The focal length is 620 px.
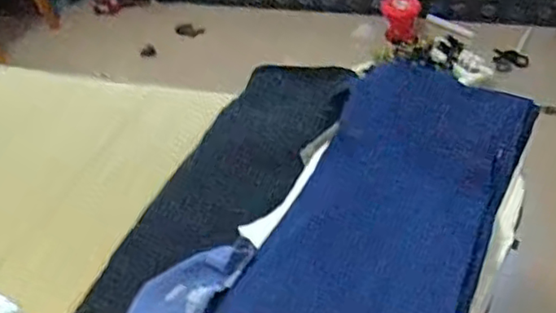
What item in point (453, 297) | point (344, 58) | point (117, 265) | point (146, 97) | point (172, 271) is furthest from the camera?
point (344, 58)

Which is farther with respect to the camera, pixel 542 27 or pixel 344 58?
pixel 344 58

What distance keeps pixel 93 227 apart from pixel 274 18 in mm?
1279

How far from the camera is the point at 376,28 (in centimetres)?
223.1

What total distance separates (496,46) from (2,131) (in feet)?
4.96

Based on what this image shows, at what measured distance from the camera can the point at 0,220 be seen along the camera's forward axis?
1.30m

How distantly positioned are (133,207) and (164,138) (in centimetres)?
16.3

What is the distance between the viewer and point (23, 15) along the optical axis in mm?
2393

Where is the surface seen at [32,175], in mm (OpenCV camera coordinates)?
(-498, 40, 1301)

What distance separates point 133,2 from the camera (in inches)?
99.48

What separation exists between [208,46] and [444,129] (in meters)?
1.65

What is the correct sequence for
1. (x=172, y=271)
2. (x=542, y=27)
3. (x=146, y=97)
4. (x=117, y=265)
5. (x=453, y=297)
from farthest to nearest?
(x=542, y=27) → (x=146, y=97) → (x=117, y=265) → (x=172, y=271) → (x=453, y=297)

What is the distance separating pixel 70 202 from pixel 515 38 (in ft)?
4.92

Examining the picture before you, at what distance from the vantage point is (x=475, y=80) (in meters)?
1.85

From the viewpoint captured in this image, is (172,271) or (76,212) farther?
(76,212)

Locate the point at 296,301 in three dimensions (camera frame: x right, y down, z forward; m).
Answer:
(0.019, 0.148, 0.625)

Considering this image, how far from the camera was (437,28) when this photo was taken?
213.8cm

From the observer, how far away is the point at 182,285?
67.8 centimetres

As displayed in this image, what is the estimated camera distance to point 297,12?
2.37 meters

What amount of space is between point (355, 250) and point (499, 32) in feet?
5.22

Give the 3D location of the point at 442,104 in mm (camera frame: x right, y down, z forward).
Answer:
(227, -71, 838)

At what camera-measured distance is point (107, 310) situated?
780 millimetres

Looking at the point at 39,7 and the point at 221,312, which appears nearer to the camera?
the point at 221,312
